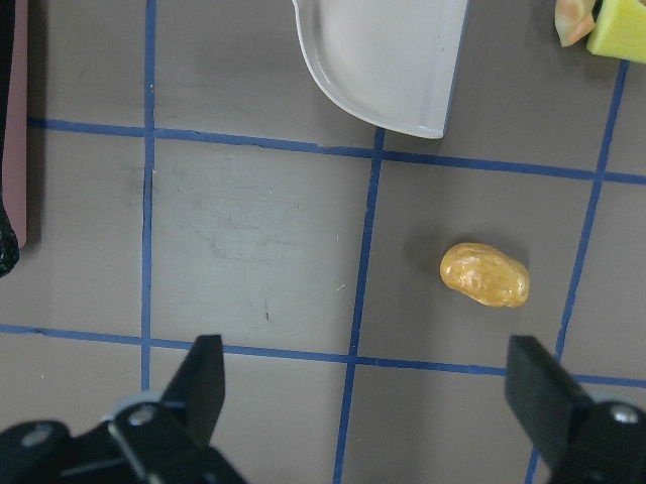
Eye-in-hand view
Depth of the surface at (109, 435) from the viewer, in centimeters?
Roughly 10.0 cm from the viewpoint.
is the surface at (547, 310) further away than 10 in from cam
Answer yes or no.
Yes
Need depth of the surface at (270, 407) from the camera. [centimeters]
Roughly 56.0 cm.
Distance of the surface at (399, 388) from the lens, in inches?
22.0 in, roughly.
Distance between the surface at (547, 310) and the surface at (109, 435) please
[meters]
0.532 m or so.
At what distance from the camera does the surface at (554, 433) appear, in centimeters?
It's 11.5 cm away.
